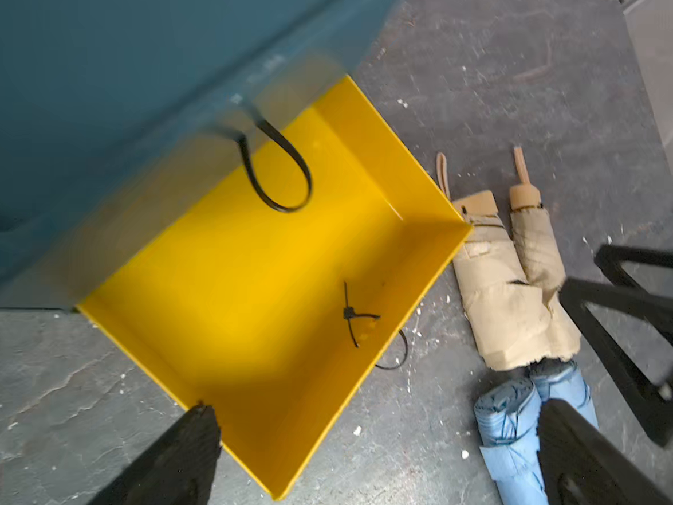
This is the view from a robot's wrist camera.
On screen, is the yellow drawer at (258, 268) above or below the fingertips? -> In the frame, the yellow drawer at (258, 268) is above the fingertips.
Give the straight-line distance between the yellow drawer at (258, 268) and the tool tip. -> 18.5cm from the fingertips.
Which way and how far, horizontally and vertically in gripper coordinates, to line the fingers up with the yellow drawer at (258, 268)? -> You'd move 8.1cm left and 6.2cm down.
